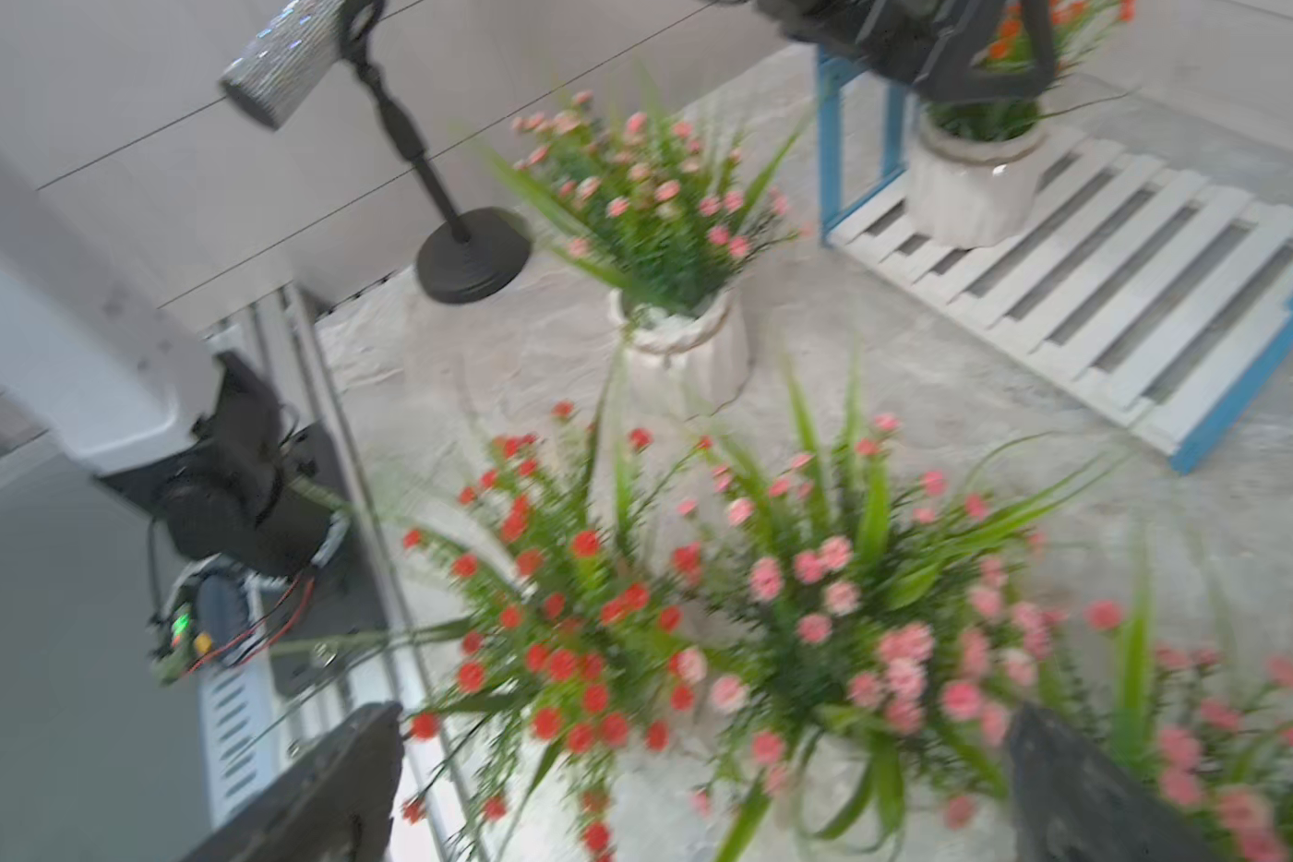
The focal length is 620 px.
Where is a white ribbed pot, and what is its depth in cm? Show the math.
Position in the image: (971, 182)
Edge pixels: (907, 176), (1036, 189)
Size in the image = √((1036 − 907)² + (189 − 176)²) = 130 px
True size ≈ 9.1 cm
Distance from the camera = focal length × true size / size in the image = 620 × 9.1 / 130 = 43.4 cm
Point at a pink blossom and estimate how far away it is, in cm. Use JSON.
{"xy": [811, 628], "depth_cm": 21.4}
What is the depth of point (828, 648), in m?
0.215
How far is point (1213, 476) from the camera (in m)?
0.359
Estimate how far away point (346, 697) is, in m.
0.386
